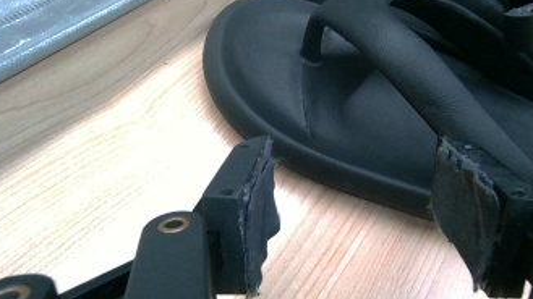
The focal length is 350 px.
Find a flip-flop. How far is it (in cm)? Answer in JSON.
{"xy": [300, 89], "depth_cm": 18.7}
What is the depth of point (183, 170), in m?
0.171
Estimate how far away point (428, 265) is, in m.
0.181
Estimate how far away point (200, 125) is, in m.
0.184
